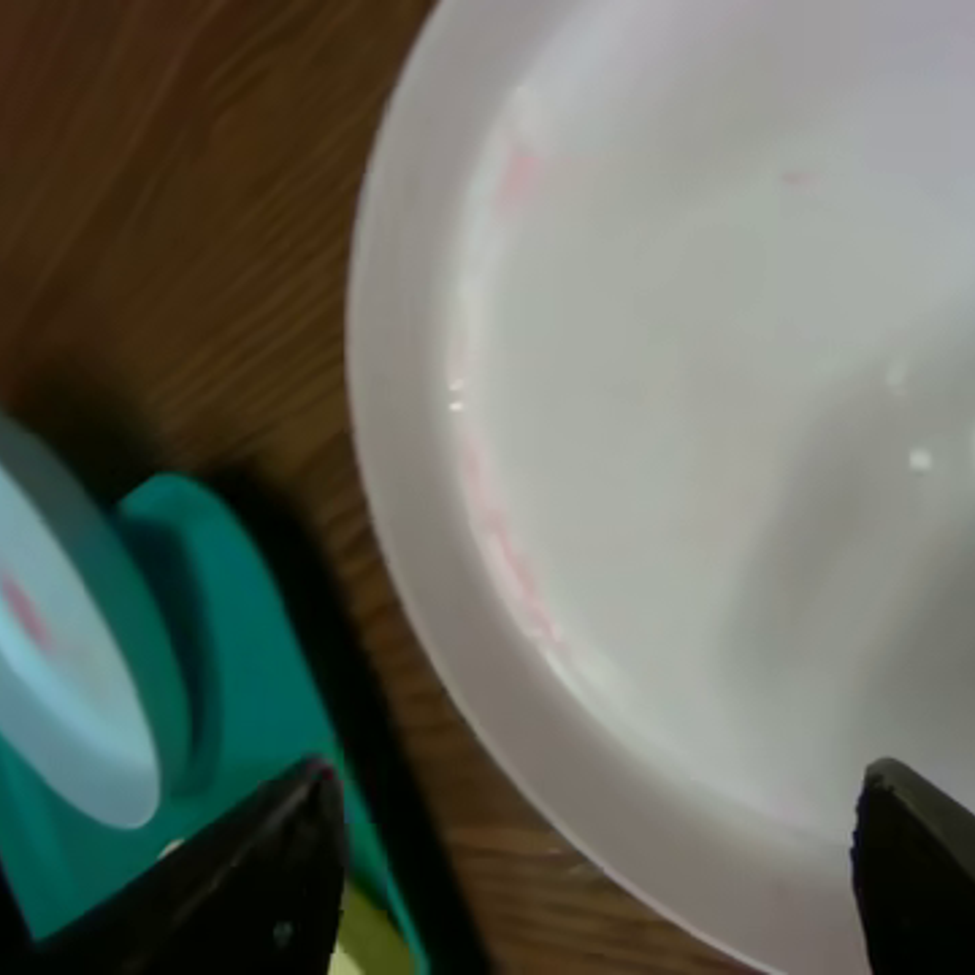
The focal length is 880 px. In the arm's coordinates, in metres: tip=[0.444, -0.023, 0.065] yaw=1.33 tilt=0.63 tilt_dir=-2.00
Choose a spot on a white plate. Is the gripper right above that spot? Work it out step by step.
White plate: pixel (903, 407)
Going straight down, the gripper lands at: (844, 581)
Error right in the image: about 0.007 m
Error up in the image: about 0.032 m
Image right, in the arm's axes = (cos(yaw), sin(yaw)) = (cos(1.33), sin(1.33)) = (0.238, 0.971)
Image up, in the arm's axes = (-sin(yaw), cos(yaw)) = (-0.971, 0.238)
Move = error right * image right + error up * image up = 0.007 * (0.238, 0.971) + 0.032 * (-0.971, 0.238) = (-0.029, 0.014) m
Goal = tip + move = (0.444, -0.023) + (-0.029, 0.014) = (0.415, -0.009) m
Distance to move = sqrt((-0.029)^2 + 0.014^2) = 0.032 m
Lined up (within 0.02 m)? 0.032 >= 0.02, so no
